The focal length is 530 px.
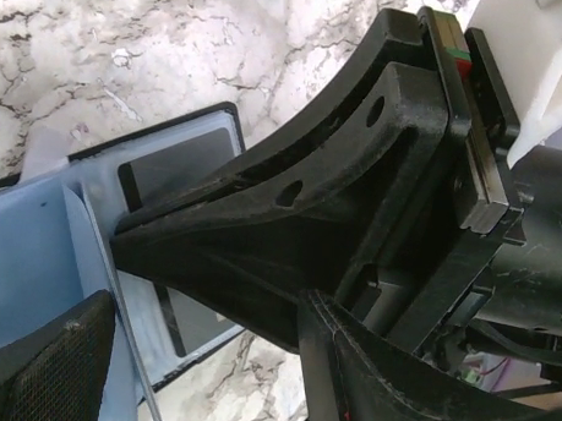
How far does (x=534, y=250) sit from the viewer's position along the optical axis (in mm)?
146

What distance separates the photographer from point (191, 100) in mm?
224

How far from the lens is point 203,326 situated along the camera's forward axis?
0.739ft

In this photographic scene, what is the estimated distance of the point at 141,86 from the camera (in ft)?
0.670

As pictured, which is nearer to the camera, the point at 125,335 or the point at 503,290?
the point at 503,290

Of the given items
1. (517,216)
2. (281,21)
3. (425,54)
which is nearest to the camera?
(517,216)

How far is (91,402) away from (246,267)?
0.220ft

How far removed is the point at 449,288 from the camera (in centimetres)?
13.7

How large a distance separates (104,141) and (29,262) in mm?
53

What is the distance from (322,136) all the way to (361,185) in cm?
2.9

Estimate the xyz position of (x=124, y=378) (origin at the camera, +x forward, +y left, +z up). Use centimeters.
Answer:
(19.3, 5.9, -6.4)

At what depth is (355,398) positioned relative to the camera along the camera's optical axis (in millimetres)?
87

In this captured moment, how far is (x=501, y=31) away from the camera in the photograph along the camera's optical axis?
0.459 ft

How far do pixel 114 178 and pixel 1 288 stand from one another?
0.181 ft

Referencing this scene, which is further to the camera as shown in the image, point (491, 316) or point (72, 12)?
point (72, 12)

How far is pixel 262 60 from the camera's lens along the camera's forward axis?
0.257 metres

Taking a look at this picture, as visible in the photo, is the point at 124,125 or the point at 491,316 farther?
the point at 124,125

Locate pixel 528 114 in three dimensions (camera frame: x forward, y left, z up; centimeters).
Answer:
(11.9, -5.2, 2.0)

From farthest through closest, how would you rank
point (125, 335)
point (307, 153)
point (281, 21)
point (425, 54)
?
point (281, 21), point (125, 335), point (307, 153), point (425, 54)

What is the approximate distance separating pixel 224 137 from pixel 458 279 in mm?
129

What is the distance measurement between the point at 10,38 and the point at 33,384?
12.7 cm

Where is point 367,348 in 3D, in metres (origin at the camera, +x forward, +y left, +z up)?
(0.100, -0.016, -0.026)

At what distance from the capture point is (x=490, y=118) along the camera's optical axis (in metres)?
0.128
